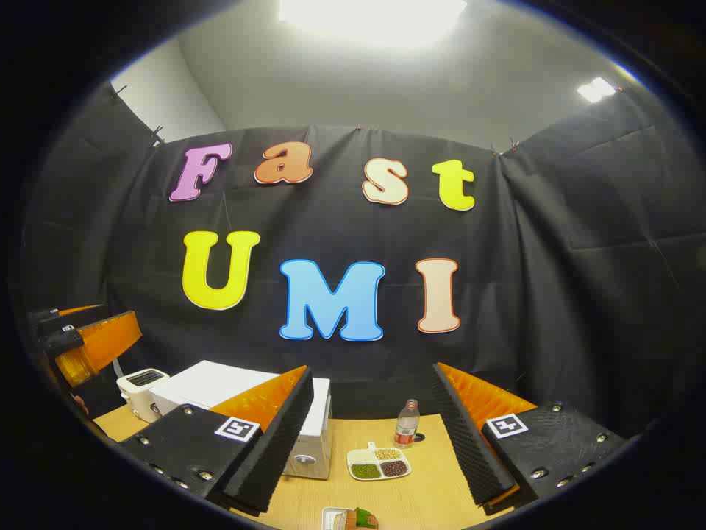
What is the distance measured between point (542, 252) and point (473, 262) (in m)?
0.287

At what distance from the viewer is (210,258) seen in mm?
738

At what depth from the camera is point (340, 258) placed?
2.624 ft

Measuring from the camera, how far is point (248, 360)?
2.344 ft

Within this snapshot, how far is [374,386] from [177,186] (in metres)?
1.209

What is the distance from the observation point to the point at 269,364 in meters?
0.724

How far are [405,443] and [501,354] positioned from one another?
0.531m

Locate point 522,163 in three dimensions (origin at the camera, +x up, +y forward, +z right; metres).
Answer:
(0.523, 0.748, 0.744)

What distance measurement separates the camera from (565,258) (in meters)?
0.549

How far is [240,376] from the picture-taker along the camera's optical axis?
53.5cm

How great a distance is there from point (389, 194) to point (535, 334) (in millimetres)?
808

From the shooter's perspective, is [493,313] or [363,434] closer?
[363,434]

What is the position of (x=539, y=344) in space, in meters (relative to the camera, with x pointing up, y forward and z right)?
(-0.314, 0.582, 0.648)

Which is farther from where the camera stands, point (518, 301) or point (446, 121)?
point (446, 121)

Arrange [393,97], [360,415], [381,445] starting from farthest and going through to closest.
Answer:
[393,97] > [360,415] > [381,445]

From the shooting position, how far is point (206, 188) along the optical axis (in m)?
0.771

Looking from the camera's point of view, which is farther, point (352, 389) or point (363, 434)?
point (352, 389)

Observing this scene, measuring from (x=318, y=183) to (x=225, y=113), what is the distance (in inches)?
75.32

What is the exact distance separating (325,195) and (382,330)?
0.583 meters

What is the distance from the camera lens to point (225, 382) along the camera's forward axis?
0.478 meters

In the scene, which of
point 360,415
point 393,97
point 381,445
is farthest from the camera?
point 393,97

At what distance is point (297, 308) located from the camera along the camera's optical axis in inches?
30.11

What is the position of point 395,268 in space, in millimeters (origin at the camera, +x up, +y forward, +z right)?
(-13, 812, 148)
